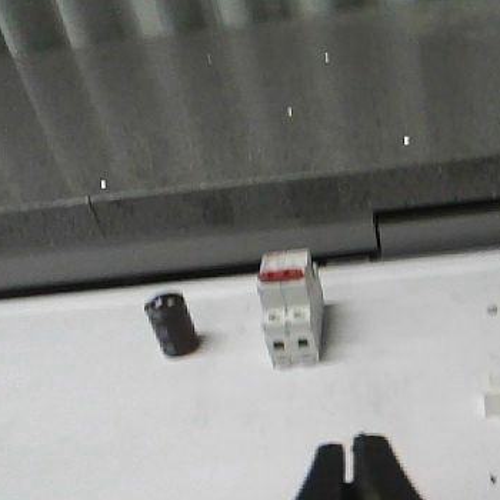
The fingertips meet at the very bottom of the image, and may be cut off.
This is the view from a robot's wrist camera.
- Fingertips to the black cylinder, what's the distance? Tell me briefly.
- 16.7 inches from the fingertips.
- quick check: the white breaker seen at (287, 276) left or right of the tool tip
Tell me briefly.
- Easy: left.
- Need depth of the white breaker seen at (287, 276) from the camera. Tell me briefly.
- Depth: 19.2 inches.
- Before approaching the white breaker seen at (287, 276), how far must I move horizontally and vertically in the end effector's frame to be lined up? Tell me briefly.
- Shift 1.8 inches to the left and 3.3 inches down.
